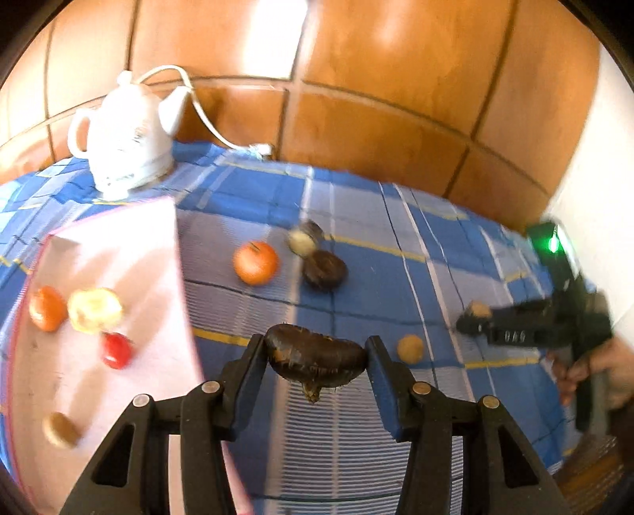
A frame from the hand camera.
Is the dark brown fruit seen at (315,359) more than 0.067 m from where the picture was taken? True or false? True
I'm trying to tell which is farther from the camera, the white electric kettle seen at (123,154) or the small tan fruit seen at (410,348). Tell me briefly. The white electric kettle is the farther one.
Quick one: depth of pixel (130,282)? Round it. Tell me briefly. Roughly 0.18 m.
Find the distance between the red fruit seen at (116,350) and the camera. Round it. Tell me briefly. The camera is 0.12 m from the red fruit seen at (116,350).
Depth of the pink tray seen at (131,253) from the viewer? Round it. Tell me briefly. Looks like 0.20 m.
